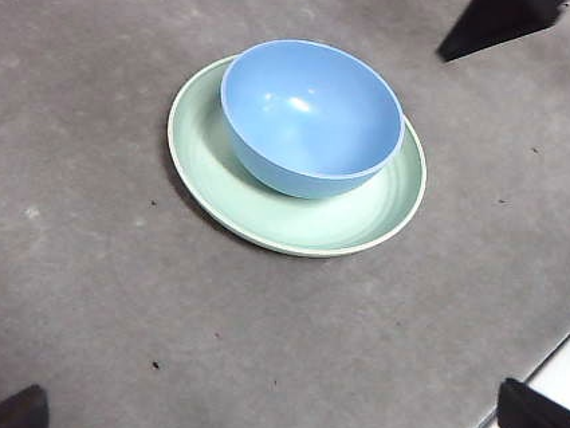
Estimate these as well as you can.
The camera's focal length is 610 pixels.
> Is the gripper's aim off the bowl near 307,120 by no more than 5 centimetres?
yes
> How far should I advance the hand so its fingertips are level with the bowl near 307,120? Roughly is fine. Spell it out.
forty centimetres
